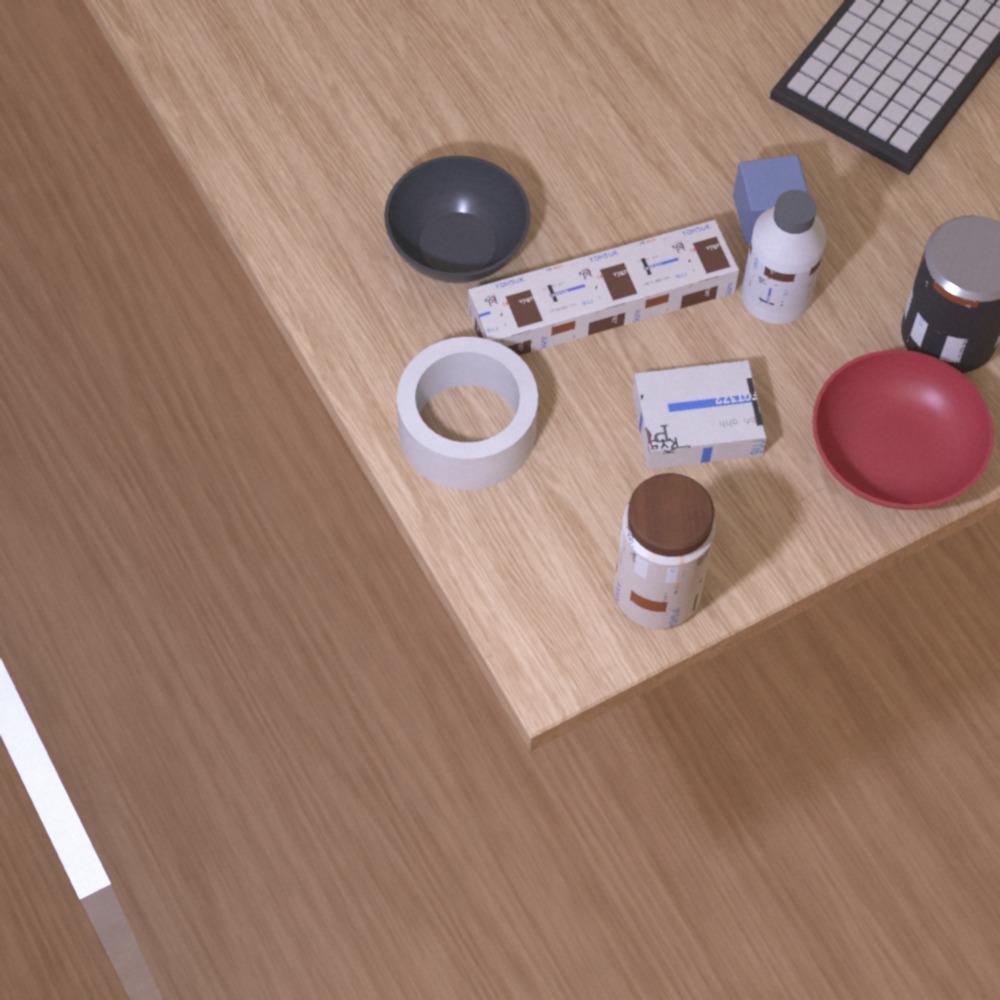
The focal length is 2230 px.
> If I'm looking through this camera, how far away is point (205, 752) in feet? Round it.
8
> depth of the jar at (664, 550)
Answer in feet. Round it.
5
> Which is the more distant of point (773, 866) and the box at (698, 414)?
point (773, 866)
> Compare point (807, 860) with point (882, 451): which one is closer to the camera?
point (882, 451)
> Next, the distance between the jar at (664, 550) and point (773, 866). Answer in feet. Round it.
3
